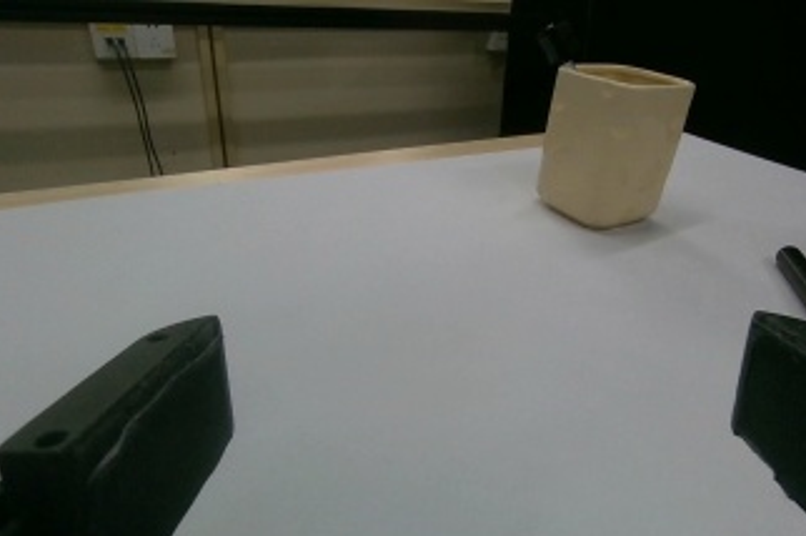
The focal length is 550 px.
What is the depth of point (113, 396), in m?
0.064
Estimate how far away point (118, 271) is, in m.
0.317
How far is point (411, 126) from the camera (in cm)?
177.7
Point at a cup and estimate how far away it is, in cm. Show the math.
Pixel: (614, 141)
Edges: (547, 129), (671, 162)
Apparent span = sqrt((671 - 547)^2 + (162 - 129)^2) = 128 px
Real span ≈ 9.6 cm
Distance from the camera = focal length * real span / apparent span = 550 * 9.6 / 128 = 41.2 cm
